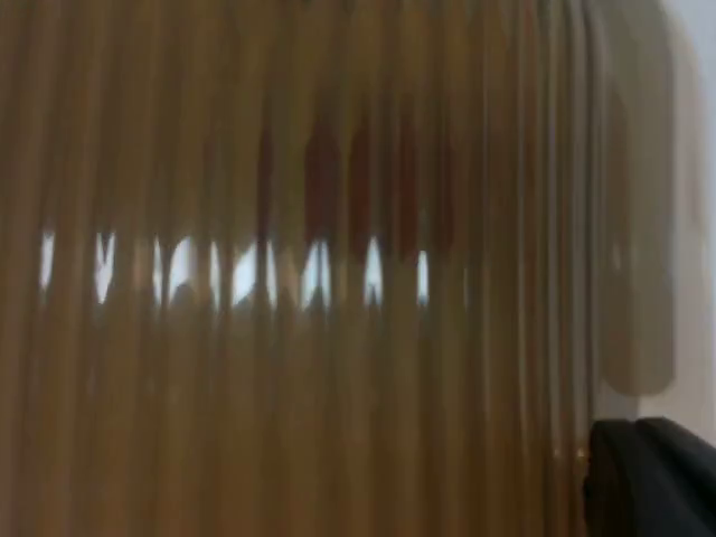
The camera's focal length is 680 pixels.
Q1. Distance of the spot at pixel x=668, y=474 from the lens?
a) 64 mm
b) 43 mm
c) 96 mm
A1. c

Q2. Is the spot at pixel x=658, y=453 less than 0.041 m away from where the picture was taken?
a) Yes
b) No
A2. b

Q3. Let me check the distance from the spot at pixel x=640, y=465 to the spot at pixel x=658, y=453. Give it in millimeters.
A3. 6 mm

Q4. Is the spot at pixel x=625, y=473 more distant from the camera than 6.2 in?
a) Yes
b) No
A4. b

